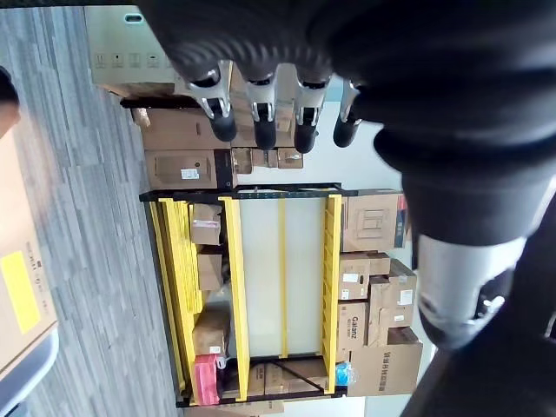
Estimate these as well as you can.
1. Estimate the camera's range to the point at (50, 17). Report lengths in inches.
Maybe 42.3in.
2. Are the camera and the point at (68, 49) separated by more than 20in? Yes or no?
yes
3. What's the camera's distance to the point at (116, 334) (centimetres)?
Close to 146.4cm.
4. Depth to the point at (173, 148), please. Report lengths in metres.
Approximately 1.759m.
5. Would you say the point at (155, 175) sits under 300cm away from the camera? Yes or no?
yes
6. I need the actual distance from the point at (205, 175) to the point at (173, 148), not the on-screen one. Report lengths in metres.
Straight line: 0.258m.
